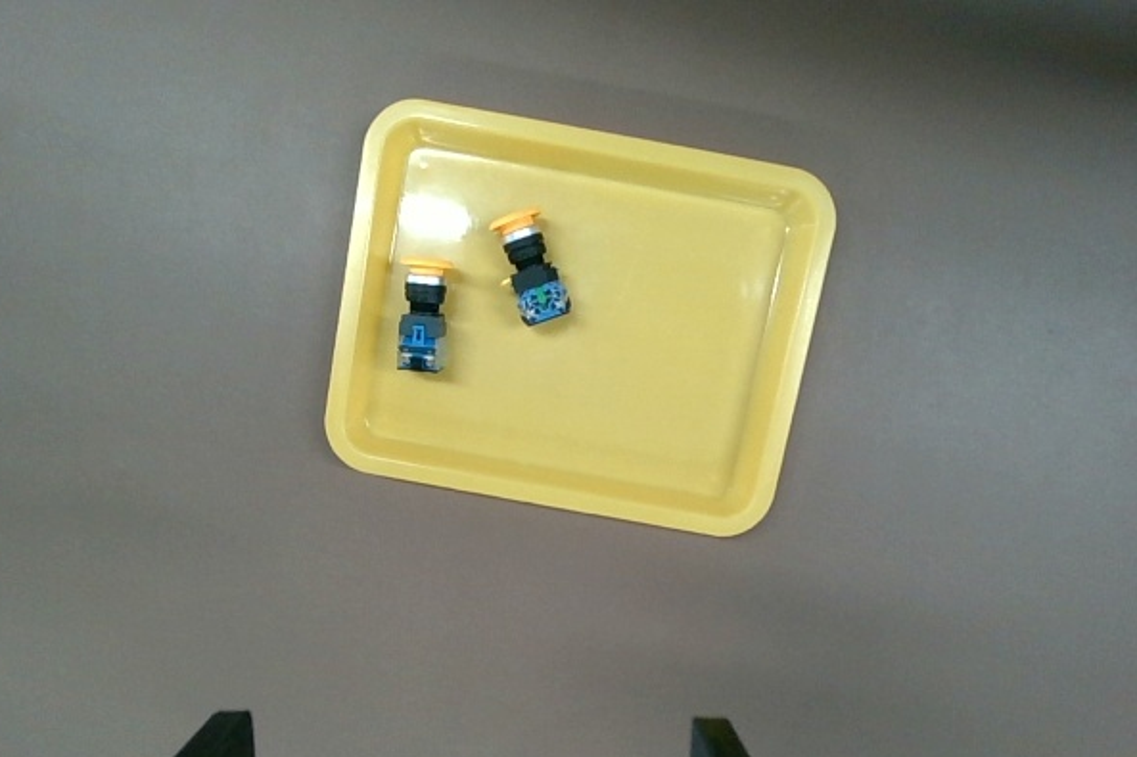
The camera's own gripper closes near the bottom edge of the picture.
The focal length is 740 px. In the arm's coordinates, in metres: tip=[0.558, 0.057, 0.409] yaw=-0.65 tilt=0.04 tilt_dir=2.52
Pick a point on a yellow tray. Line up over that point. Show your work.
Yellow tray: pixel (641, 407)
Spot straight below the gripper: (527, 481)
Error right in the picture: about 0.086 m
Error up in the picture: about 0.054 m
Picture right, in the arm's axes = (cos(yaw), sin(yaw)) = (cos(-0.65), sin(-0.65)) = (0.796, -0.605)
Picture up, in the arm's axes = (-sin(yaw), cos(yaw)) = (0.605, 0.796)
Move = error right * picture right + error up * picture up = 0.086 * (0.796, -0.605) + 0.054 * (0.605, 0.796) = (0.101, -0.009) m
Target = tip + move = (0.558, 0.057) + (0.101, -0.009) = (0.659, 0.048) m
Distance to move = sqrt(0.101^2 + (-0.009)^2) = 0.101 m
Lined up before moving (within 0.02 m)? 0.101 >= 0.02, so no
